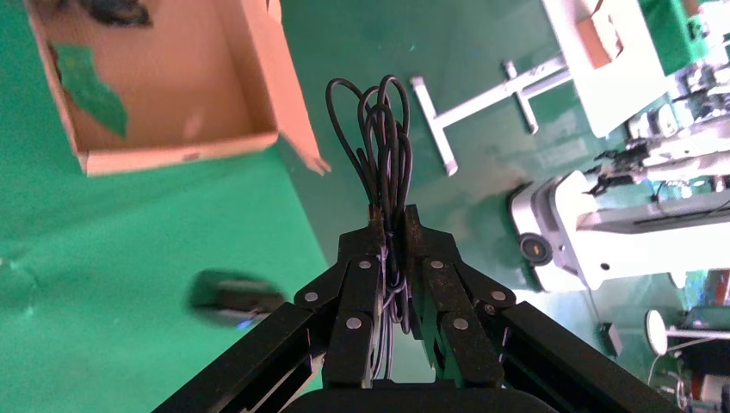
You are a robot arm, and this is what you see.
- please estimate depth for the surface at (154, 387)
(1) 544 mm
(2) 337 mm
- (2)
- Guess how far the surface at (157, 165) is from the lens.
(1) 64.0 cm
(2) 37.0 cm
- (2)
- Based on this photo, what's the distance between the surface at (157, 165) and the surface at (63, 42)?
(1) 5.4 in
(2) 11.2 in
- (1)
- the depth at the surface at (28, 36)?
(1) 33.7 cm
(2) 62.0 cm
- (1)
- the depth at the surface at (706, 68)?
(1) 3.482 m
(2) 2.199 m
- (1)
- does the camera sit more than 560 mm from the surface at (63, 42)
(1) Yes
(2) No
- (2)
